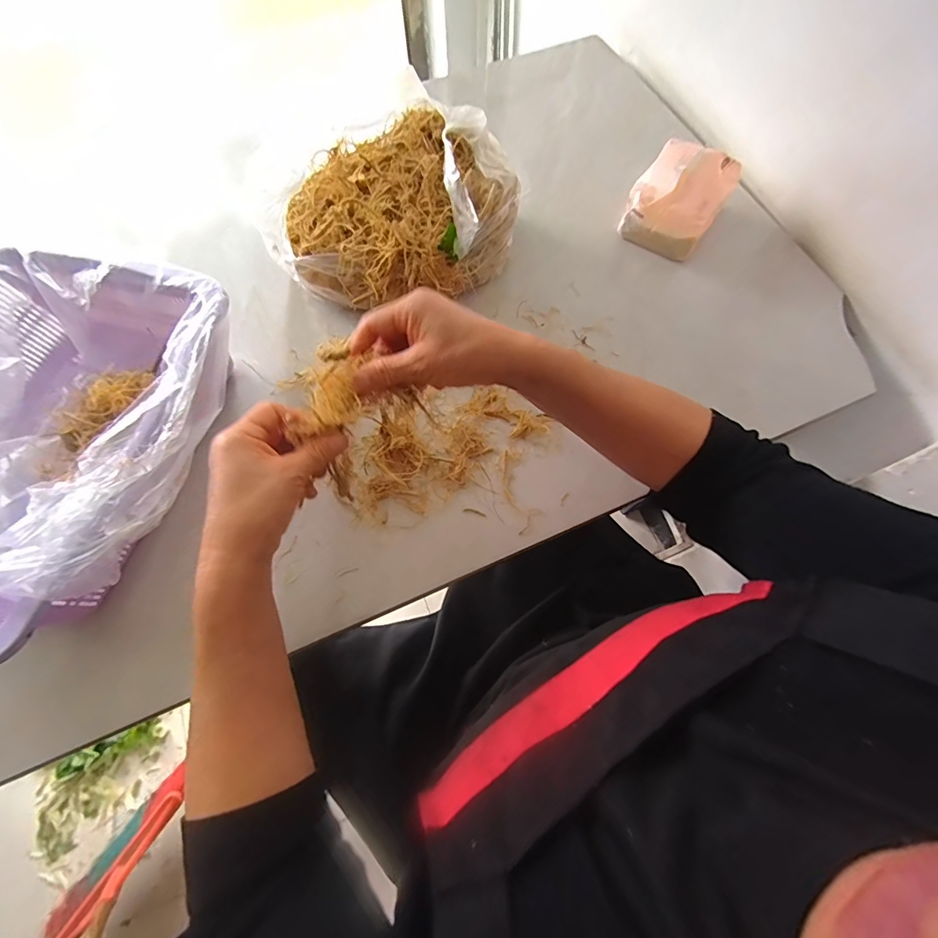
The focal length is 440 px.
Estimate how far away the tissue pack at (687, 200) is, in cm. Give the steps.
Edges: (713, 148), (646, 249)
Real size ≈ 14.5 cm
Apparent size = √((713 - 646)² + (249 - 148)²) = 121 px
Depth = focal length × real size / apparent size = 440 × 14.5 / 121 = 52.7 cm
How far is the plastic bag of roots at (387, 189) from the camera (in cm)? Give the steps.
Edges: (254, 193), (520, 193)
Real size ≈ 28.0 cm
Apparent size = 520 - 254 = 266 px
Depth = focal length × real size / apparent size = 440 × 28.0 / 266 = 46.3 cm
